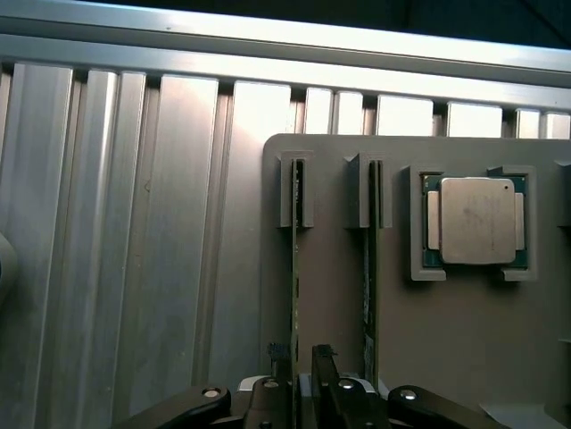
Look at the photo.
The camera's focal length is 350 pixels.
[request] Estimate the camera's range to the square silver processor seen at column 472, row 219. Measure in millimeters.
[reply] Roughly 171 mm.
[request] Depth reading at the gray holder seen at column 465, row 349? Measure in millimeters.
[reply] Roughly 182 mm.
[request] How far back from the lens is point column 101, row 407? Measure in millimeters.
[reply] Roughly 183 mm.
[request] From this vantage point, how far off is point column 212, row 245? Measure in millimeters.
[reply] Roughly 189 mm.
